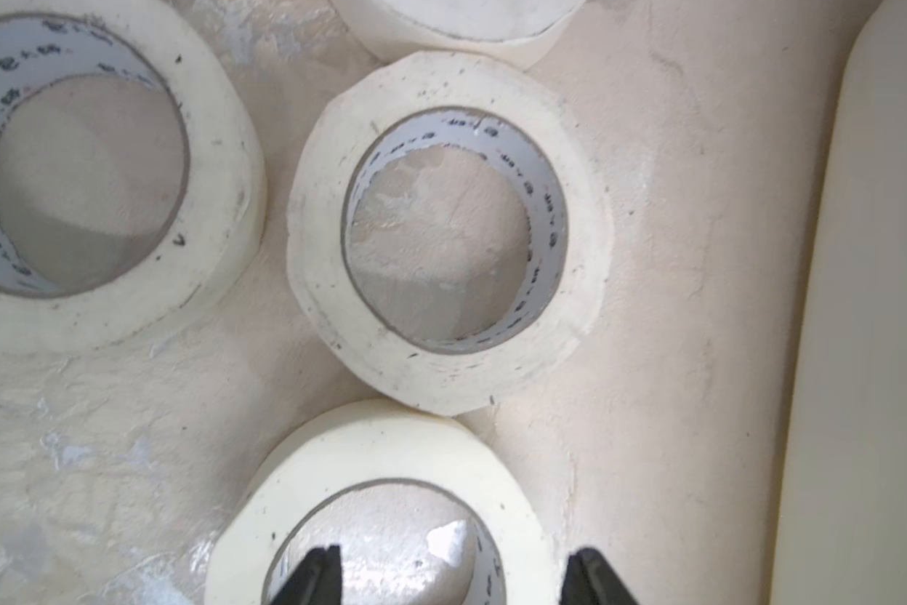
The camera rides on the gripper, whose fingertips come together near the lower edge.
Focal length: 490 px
How far forward must the end effector still travel before its fingertips come level with the desk roll at (386, 448)?
(a) 31 mm
(b) 61 mm
(b)
Verify: TCP axis passes within 50 mm of the desk roll at (386, 448).
(a) No
(b) Yes
(b)
